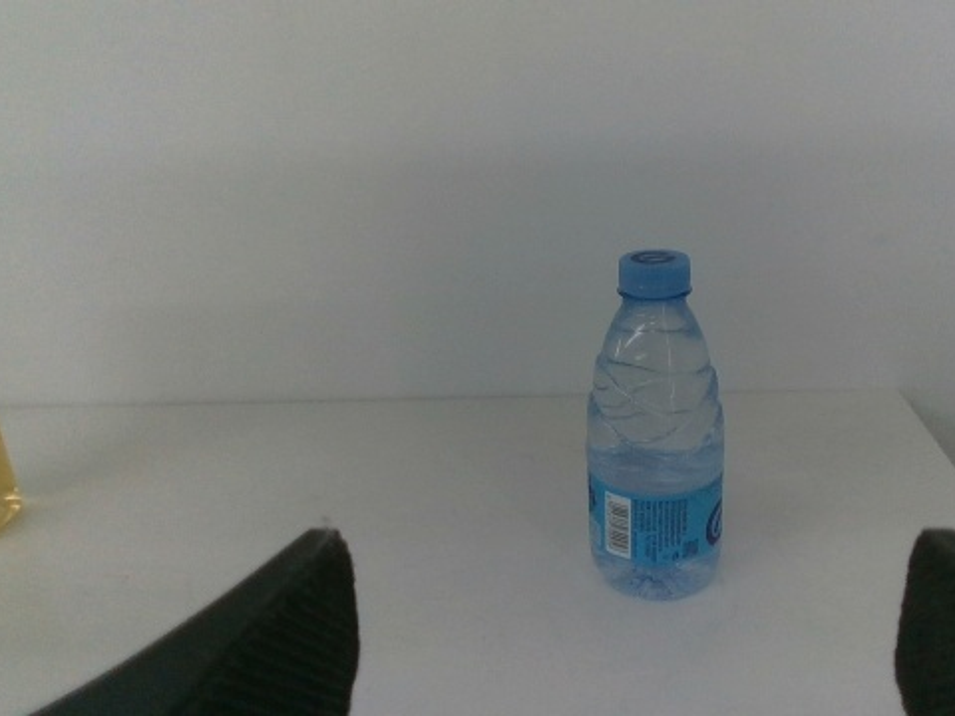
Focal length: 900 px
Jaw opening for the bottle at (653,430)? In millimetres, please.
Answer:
62 millimetres.
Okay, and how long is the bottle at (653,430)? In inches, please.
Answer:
6.4 inches.
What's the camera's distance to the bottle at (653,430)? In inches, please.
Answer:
15.6 inches.
